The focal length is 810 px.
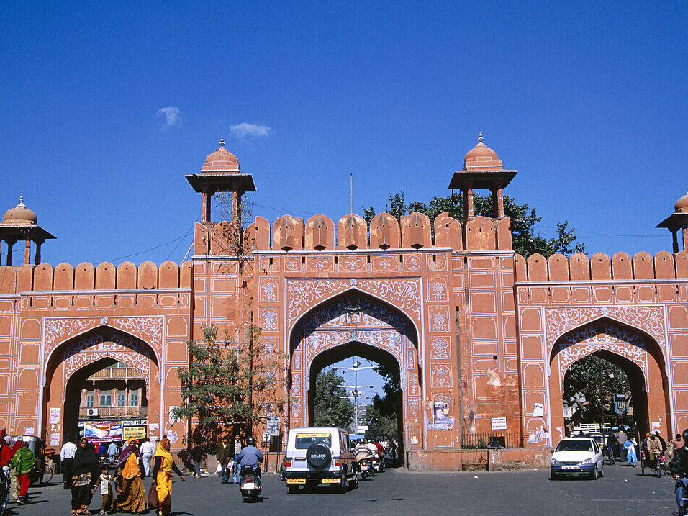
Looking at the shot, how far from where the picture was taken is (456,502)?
12.7 m

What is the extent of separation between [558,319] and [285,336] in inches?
303

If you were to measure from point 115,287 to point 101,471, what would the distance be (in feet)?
38.1

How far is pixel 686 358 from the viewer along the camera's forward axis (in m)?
22.4

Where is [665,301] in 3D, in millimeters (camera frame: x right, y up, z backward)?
(9115, -1246, -22763)

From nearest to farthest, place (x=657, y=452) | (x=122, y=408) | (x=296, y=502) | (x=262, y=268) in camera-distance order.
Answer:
(x=296, y=502) → (x=657, y=452) → (x=262, y=268) → (x=122, y=408)

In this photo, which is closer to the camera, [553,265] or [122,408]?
[553,265]

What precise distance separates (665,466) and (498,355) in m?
5.24

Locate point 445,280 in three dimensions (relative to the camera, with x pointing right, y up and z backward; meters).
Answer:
(2.84, -0.63, -22.57)

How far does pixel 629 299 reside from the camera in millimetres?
22834

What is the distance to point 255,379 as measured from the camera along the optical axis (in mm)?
21913

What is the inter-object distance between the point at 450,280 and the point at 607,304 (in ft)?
15.0

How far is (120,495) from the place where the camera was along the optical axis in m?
12.1

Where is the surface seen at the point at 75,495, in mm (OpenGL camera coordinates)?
(-3885, -3442, -11707)

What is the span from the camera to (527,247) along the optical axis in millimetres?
36177

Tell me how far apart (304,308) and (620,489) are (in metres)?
10.1

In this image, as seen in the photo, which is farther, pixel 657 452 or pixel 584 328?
pixel 584 328

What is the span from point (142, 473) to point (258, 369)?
9734 millimetres

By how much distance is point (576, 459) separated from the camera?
17.8 meters

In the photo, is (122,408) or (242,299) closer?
(242,299)

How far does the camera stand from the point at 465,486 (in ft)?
52.4

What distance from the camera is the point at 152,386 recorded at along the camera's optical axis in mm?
22940

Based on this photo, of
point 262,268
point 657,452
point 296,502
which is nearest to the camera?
point 296,502
